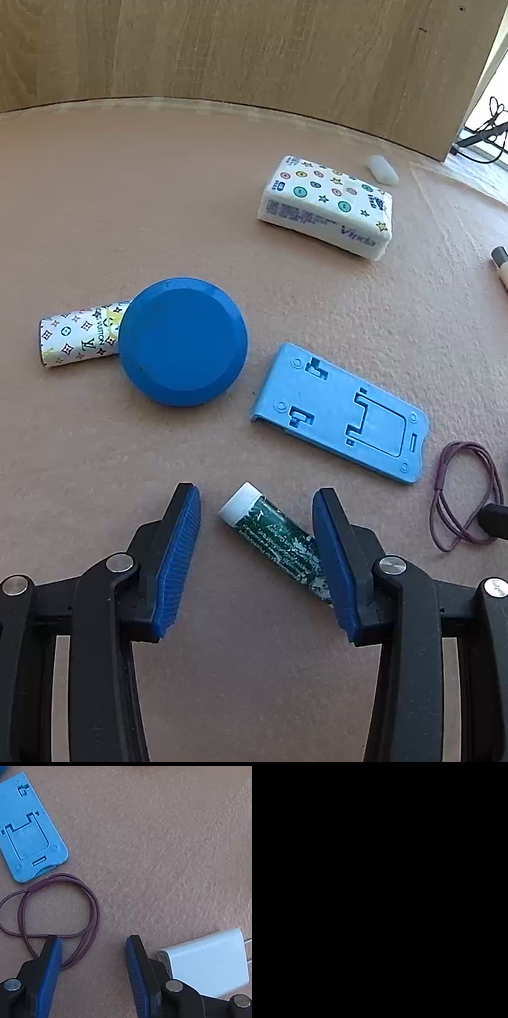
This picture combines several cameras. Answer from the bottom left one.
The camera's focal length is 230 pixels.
I want to know how far the white charger plug at column 209, row 967 is from the camera. Use centimeters. Digits only.
=> 11.0
I want to know how far the spot at column 89, row 800 is from the camera. Use centimeters. Digits only.
=> 14.5
I want to know how far the spot at column 74, row 843 is from the camera. Use centimeters. Digits only.
=> 13.7
I want to know how far the spot at column 249, row 824 is from the camera. Use centimeters. Digits only.
=> 16.2
